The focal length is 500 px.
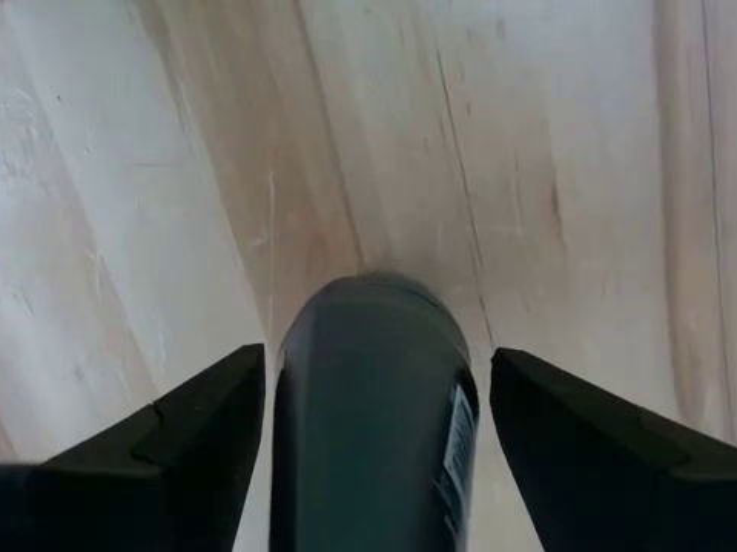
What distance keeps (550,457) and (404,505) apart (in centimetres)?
2.6

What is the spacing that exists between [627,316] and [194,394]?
0.378 ft

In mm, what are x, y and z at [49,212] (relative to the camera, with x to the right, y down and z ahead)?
(-97, -19, 143)

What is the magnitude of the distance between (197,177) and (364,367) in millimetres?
75

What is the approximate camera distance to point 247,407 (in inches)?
3.48

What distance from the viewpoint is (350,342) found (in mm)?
107

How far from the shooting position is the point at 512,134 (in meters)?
0.126

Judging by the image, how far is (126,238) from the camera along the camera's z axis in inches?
5.66

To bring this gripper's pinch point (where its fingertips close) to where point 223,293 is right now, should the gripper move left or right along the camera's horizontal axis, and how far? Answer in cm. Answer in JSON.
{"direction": "left", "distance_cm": 4.6}

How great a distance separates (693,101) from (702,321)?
0.185 feet

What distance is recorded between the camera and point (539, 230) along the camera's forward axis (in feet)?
0.437

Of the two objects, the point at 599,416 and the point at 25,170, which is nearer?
the point at 599,416

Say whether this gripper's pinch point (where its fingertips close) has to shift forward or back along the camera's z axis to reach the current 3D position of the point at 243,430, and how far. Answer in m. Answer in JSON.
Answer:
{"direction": "back", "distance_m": 0.024}

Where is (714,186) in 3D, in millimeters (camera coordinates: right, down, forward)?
(84, -22, 126)

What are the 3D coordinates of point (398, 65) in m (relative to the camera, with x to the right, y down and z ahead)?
(0.007, -0.052, 0.123)

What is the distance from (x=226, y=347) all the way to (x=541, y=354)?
0.093m

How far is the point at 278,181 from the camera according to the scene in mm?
135

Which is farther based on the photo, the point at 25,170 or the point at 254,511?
the point at 254,511

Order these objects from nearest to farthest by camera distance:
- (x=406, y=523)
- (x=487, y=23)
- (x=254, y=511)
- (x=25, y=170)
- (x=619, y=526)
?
(x=619, y=526)
(x=406, y=523)
(x=487, y=23)
(x=25, y=170)
(x=254, y=511)

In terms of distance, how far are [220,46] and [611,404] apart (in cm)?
11.9

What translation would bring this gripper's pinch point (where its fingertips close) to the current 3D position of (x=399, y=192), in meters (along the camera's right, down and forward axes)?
(0.006, -0.041, 0.024)

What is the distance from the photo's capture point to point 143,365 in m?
0.157

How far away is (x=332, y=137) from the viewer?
0.130m

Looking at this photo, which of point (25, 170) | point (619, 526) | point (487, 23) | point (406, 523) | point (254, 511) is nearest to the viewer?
point (619, 526)

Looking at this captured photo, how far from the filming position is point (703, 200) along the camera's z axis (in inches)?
5.03

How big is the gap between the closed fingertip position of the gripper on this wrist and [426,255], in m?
0.040

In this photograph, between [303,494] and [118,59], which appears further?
[118,59]
